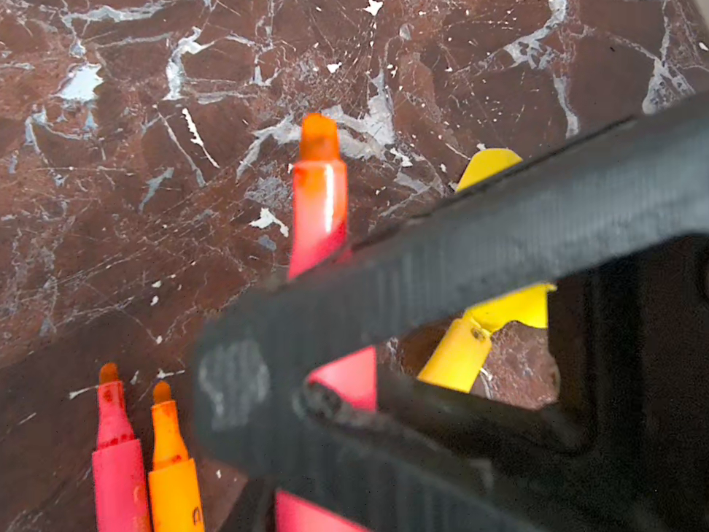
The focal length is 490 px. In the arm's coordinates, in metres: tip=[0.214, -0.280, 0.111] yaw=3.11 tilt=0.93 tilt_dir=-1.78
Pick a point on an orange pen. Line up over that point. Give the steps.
Orange pen: at (176, 511)
Where the gripper would land: (348, 488)
Gap right in the picture ≈ -0.036 m
Gap up in the picture ≈ -0.010 m
Picture right, in the arm's axes = (cos(yaw), sin(yaw)) = (cos(3.11), sin(3.11)) = (-1.000, 0.032)
Picture up, in the arm's axes = (-sin(yaw), cos(yaw)) = (-0.032, -1.000)
Move = gap right × picture right + gap up × picture up = -0.036 × (-1.000, 0.032) + (-0.010) × (-0.032, -1.000) = (0.036, 0.009) m
Goal = tip + move = (0.214, -0.280) + (0.036, 0.009) = (0.250, -0.271) m
Distance to move = √(0.036² + 0.009²) = 0.037 m
Already lined up (within 0.02 m)? 0.037 ≥ 0.02, so no
